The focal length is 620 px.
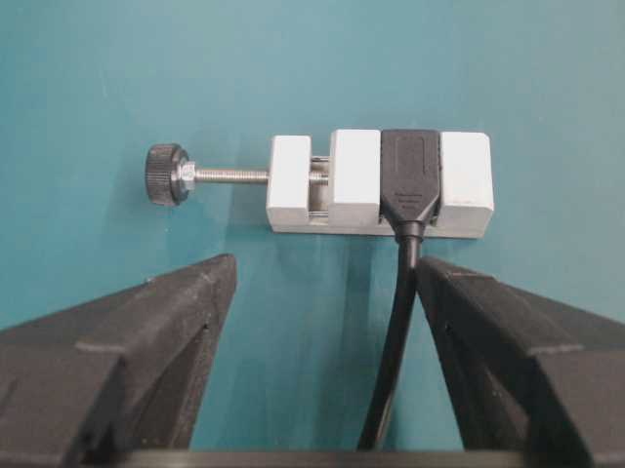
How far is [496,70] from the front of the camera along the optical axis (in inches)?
8.10

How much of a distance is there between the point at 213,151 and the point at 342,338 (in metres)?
0.07

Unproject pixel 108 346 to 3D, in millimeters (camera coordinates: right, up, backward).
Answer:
(-30, -18, -95)

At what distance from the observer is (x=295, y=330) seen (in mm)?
172

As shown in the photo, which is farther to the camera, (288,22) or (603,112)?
(288,22)

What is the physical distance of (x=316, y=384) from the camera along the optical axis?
16.5 cm

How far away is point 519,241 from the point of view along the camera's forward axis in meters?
0.18

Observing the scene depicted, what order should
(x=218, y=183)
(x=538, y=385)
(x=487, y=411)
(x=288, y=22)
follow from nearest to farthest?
(x=538, y=385), (x=487, y=411), (x=218, y=183), (x=288, y=22)

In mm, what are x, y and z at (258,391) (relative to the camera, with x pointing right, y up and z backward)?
(-12, -43, -166)

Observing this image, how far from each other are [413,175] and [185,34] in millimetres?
110

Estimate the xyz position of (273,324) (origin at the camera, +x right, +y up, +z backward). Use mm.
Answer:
(-8, -26, -173)

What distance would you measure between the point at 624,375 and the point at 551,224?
3.90 inches

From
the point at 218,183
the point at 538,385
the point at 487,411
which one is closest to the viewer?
the point at 538,385

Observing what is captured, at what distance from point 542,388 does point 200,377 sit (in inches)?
2.89

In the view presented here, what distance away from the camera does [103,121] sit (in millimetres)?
210

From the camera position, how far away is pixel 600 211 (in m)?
0.18

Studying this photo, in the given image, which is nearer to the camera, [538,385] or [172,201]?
[538,385]

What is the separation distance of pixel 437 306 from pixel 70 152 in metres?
0.13

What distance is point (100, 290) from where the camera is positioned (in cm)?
18.2

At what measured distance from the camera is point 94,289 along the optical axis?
0.18 meters

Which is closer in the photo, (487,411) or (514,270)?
(487,411)

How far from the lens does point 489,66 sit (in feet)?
0.68

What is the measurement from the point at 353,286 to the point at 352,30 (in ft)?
0.32
